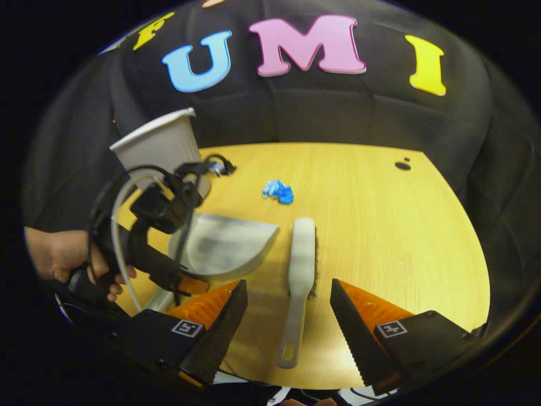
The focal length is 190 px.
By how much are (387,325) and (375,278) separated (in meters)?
0.189

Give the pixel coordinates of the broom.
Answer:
(300,282)

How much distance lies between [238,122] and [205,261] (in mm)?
522

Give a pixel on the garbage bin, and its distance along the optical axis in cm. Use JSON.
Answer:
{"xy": [159, 148], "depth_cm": 29.5}

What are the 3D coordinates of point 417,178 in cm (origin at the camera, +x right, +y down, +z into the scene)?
(39.2, -7.9, 35.9)

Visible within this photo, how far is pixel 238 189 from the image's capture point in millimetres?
448

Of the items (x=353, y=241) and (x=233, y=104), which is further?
(x=233, y=104)

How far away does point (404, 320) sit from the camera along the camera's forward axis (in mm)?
55

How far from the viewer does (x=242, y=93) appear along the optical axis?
1.592 feet

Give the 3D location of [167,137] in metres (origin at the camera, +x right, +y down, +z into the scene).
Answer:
(-0.211, -0.149, 0.296)

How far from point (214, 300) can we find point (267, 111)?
583 mm

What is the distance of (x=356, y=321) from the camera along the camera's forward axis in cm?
7.5

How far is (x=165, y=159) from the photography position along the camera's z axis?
318 millimetres

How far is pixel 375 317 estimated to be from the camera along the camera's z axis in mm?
72

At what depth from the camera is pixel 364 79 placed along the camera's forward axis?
335 mm

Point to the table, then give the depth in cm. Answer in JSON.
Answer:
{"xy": [404, 225], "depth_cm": 26.7}

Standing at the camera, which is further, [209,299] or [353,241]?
[353,241]

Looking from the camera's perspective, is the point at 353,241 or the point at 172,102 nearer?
the point at 353,241

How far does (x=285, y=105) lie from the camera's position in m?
0.483

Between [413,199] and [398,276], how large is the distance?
21.6cm

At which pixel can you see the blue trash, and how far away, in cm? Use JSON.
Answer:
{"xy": [277, 192], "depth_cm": 38.6}
